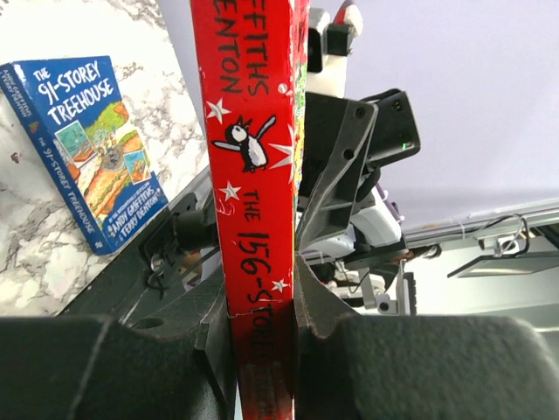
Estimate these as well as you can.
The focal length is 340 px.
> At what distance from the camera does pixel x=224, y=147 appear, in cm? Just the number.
7.3
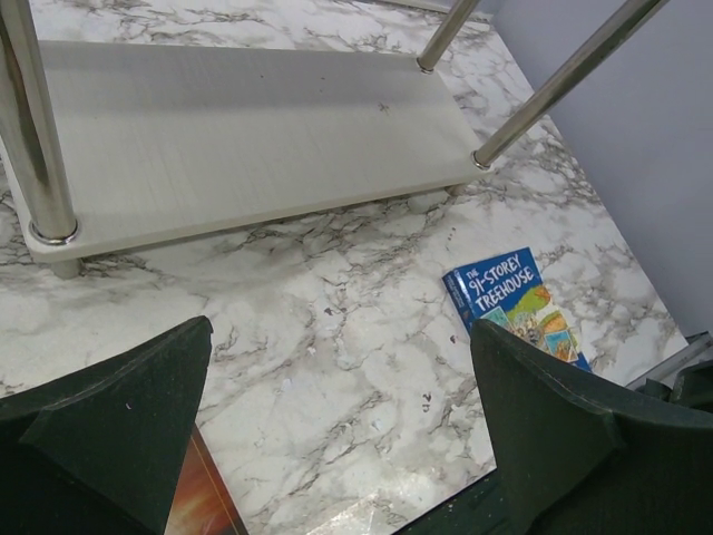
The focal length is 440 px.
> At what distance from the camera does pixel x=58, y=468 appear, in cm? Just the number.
7.3
